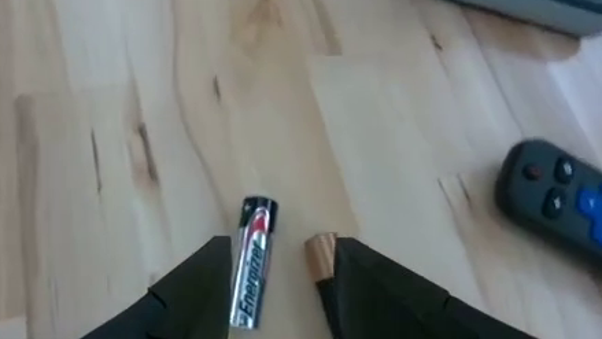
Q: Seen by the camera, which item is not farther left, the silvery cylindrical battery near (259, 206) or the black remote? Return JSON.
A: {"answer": "the black remote"}
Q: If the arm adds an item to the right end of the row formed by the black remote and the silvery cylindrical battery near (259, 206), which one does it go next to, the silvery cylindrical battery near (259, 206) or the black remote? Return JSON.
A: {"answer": "the black remote"}
